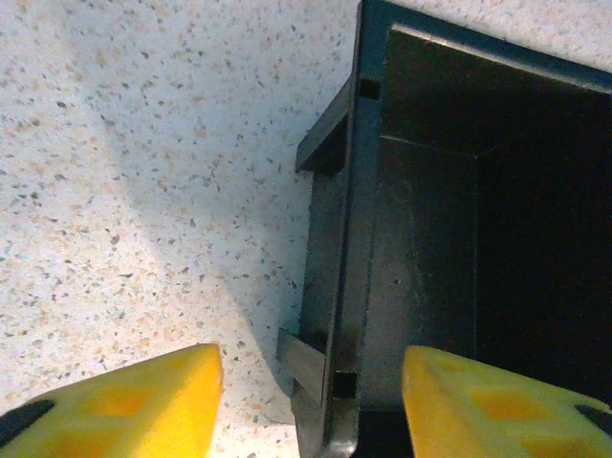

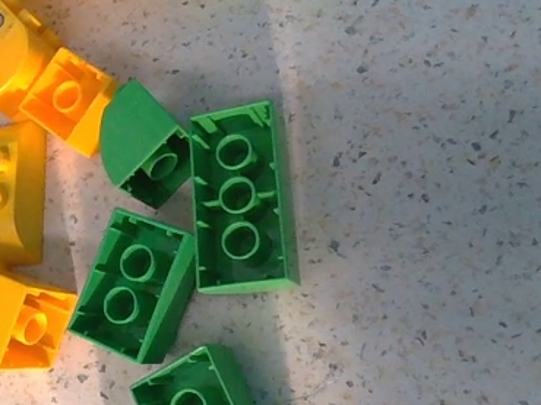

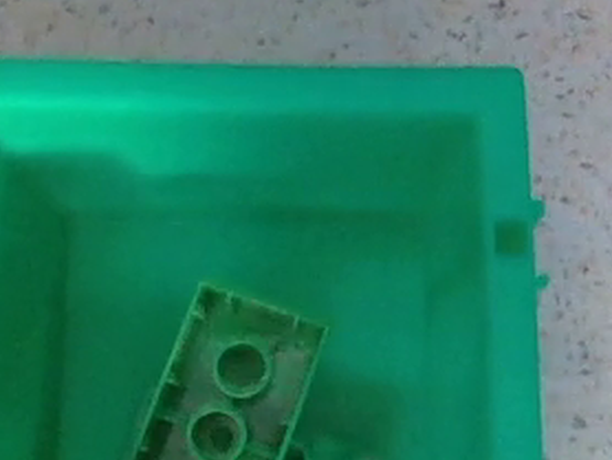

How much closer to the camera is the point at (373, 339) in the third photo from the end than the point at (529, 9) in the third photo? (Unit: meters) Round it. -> 0.08 m
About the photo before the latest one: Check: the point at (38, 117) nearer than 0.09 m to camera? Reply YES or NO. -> NO
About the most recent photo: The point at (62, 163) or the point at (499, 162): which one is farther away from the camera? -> the point at (62, 163)
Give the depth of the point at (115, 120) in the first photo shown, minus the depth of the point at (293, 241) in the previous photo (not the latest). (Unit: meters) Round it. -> -0.03 m
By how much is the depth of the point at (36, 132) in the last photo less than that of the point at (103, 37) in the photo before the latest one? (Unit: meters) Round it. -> 0.08 m
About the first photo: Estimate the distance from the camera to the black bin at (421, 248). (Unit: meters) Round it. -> 0.20 m
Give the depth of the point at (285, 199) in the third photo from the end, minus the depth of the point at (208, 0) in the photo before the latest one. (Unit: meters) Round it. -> -0.06 m
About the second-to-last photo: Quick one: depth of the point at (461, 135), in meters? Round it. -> 0.20 m
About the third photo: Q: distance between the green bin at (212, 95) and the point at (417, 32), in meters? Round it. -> 0.11 m
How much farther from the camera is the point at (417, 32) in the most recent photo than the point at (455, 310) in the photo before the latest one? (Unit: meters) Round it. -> 0.07 m
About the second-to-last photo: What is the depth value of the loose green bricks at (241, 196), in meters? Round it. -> 0.21 m
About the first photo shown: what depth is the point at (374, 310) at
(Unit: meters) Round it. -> 0.19 m
